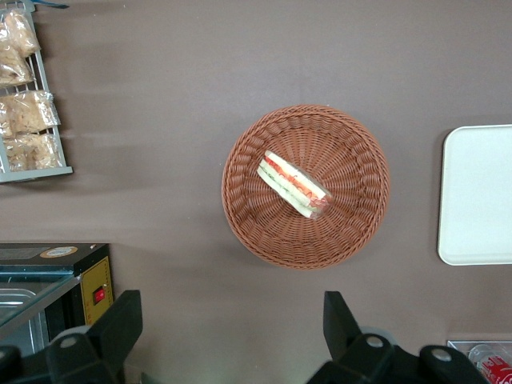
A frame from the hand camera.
Operator: Give the lateral move that would center the gripper on the triangular white-bread sandwich. (Unit: millimeters) Positive means right.
Robot: +74
Operator: Gripper pointing at the round reddish-brown wicker basket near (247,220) with under 30 mm of offset from its axis? (yes/no)
Robot: No
Operator: Identify whether the end effector should move up or down in the wrist image to point at the triangular white-bread sandwich.
Robot: up
